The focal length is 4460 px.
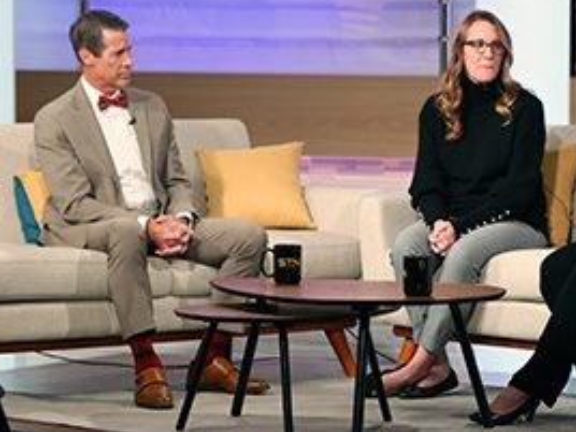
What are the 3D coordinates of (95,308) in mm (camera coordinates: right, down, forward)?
(-546, 263, 12691)

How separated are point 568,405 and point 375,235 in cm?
104

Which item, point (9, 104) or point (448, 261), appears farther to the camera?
point (9, 104)

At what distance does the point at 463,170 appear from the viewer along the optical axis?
1298cm

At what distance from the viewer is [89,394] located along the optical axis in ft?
42.7

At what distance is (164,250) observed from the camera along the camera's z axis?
1279cm

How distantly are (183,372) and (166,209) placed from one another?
3.18ft

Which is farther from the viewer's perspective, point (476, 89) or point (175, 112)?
point (175, 112)

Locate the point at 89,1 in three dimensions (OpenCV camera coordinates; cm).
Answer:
(-82, -88, 1835)

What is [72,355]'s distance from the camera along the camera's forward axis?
15.3 m

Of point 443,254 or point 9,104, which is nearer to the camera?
point 443,254

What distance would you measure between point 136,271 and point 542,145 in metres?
1.30

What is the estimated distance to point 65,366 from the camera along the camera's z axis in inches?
577

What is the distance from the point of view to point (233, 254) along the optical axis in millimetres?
12856

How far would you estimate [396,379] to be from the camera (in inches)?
500

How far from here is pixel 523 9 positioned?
1645 cm

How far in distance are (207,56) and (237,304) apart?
6.11m

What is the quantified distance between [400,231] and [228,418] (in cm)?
173

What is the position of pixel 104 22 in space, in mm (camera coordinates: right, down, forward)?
(-531, -559, 12916)

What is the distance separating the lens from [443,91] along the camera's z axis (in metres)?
13.1

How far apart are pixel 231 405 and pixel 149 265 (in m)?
0.69
